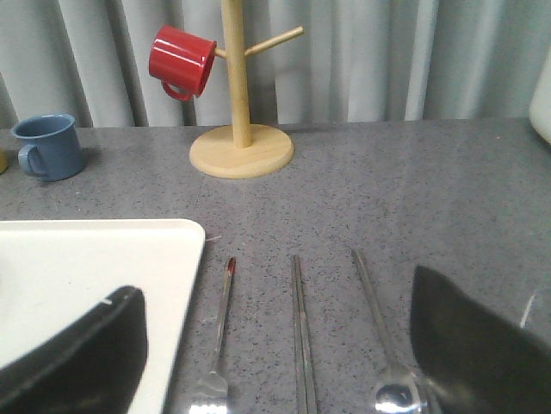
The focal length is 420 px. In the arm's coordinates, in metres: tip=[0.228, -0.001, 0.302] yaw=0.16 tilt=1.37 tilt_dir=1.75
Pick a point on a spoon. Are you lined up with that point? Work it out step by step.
Spoon: at (400, 392)
Where the gripper would land if lowered straight down: below the picture
Offset right in the picture ≈ 0.068 m
Offset up in the picture ≈ 0.100 m
Picture right, in the arm's axes = (cos(yaw), sin(yaw)) = (cos(0.16), sin(0.16)) = (0.987, 0.159)
Picture up, in the arm's axes = (-sin(yaw), cos(yaw)) = (-0.159, 0.987)
Move = offset right × picture right + offset up × picture up = 0.068 × (0.987, 0.159) + 0.100 × (-0.159, 0.987) = (0.051, 0.110) m
New position = tip + move = (0.228, -0.001) + (0.051, 0.110) = (0.279, 0.109) m
Distance to move = √(0.051² + 0.110²) = 0.121 m
Lined up (within 0.02 m)? 0.121 ≥ 0.02, so no
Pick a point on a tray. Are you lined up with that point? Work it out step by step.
Tray: at (60, 265)
Where the gripper would land if lowered straight down: below the picture
Offset right in the picture ≈ -0.229 m
Offset up in the picture ≈ 0.236 m
Picture right, in the arm's axes = (cos(yaw), sin(yaw)) = (cos(0.16), sin(0.16)) = (0.987, 0.159)
Picture up, in the arm's axes = (-sin(yaw), cos(yaw)) = (-0.159, 0.987)
Move = offset right × picture right + offset up × picture up = -0.229 × (0.987, 0.159) + 0.236 × (-0.159, 0.987) = (-0.264, 0.197) m
New position = tip + move = (0.228, -0.001) + (-0.264, 0.197) = (-0.036, 0.196) m
Distance to move = √((-0.264)² + 0.197²) = 0.329 m
Lined up (within 0.02 m)? 0.329 ≥ 0.02, so no
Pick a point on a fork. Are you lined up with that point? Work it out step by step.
Fork: at (211, 388)
Where the gripper would land if lowered straight down: below the picture
Offset right in the picture ≈ -0.066 m
Offset up in the picture ≈ 0.105 m
Picture right, in the arm's axes = (cos(yaw), sin(yaw)) = (cos(0.16), sin(0.16)) = (0.987, 0.159)
Picture up, in the arm's axes = (-sin(yaw), cos(yaw)) = (-0.159, 0.987)
Move = offset right × picture right + offset up × picture up = -0.066 × (0.987, 0.159) + 0.105 × (-0.159, 0.987) = (-0.082, 0.093) m
New position = tip + move = (0.228, -0.001) + (-0.082, 0.093) = (0.146, 0.092) m
Distance to move = √((-0.082)² + 0.093²) = 0.124 m
Lined up (within 0.02 m)? 0.124 ≥ 0.02, so no
